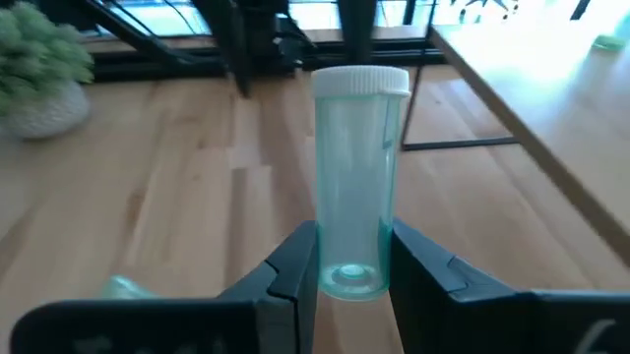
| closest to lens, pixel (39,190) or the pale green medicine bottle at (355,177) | the pale green medicine bottle at (355,177) |
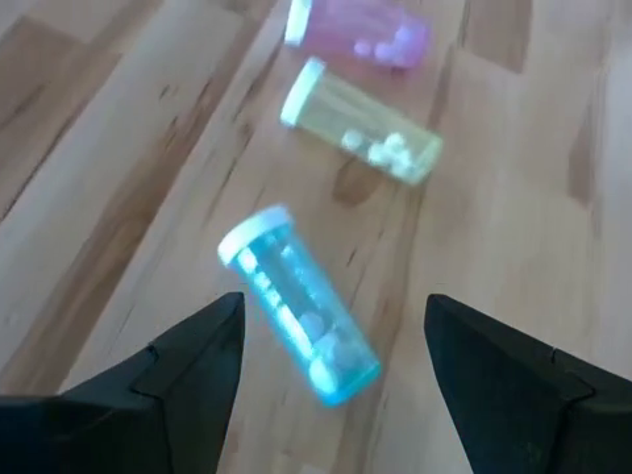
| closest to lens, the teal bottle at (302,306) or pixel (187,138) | the teal bottle at (302,306) |
